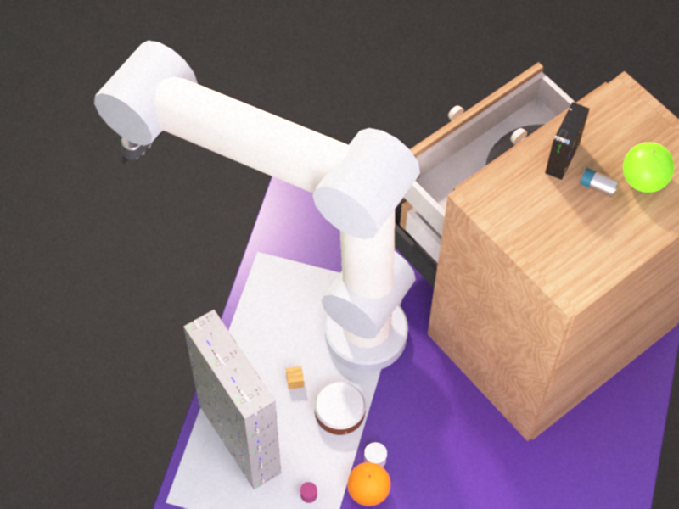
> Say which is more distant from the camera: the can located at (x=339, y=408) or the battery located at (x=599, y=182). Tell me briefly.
Probably the can.
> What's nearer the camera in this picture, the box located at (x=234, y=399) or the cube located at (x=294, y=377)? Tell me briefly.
The box is the nearer one.
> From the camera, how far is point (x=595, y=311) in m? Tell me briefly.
Roughly 1.94 meters from the viewpoint.
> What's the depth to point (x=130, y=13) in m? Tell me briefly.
3.58 meters or so.
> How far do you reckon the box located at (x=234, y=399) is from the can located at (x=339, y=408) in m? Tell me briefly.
My estimate is 0.32 meters.
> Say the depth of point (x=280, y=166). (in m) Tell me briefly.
About 1.97 meters from the camera.
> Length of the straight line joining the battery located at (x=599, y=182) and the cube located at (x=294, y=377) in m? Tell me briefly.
About 0.64 meters, straight-line.
